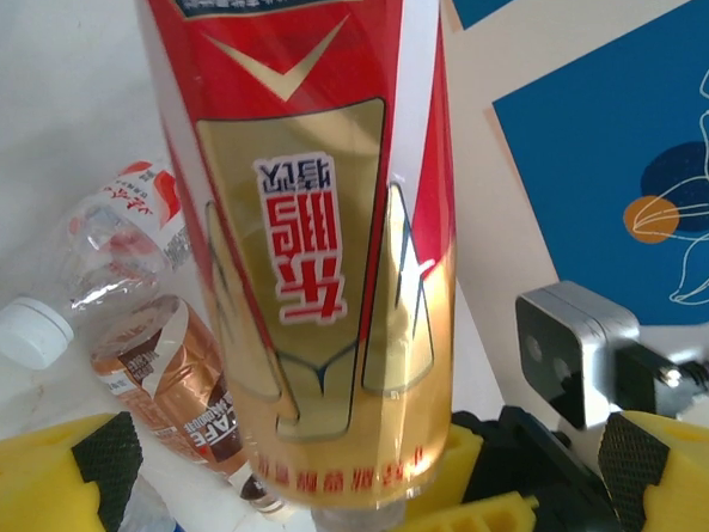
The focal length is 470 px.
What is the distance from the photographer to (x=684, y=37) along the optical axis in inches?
21.30

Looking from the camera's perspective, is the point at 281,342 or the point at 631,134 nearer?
the point at 281,342

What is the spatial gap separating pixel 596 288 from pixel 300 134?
648mm

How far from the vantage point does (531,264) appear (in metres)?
0.682

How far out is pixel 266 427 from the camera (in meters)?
0.126

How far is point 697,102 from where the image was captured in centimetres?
54.6

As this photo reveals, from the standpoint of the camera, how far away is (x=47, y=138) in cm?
28.4

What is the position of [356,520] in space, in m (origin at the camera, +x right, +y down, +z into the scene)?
(0.001, 0.079, 0.146)

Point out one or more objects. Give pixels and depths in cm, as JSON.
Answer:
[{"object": "brown-label bottle", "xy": [172, 387], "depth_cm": 24.5}, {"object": "white-cap bottle", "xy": [101, 268], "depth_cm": 23.1}]

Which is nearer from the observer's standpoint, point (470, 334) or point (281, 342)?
point (281, 342)

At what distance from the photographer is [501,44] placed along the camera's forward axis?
643 millimetres

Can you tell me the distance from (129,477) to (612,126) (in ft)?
2.186

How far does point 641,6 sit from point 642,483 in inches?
26.02

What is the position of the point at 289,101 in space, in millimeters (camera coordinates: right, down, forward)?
(-13, -34, 96)

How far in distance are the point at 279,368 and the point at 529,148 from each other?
24.59 inches

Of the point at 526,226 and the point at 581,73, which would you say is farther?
the point at 526,226

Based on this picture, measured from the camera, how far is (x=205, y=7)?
0.091m

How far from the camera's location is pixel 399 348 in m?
0.119
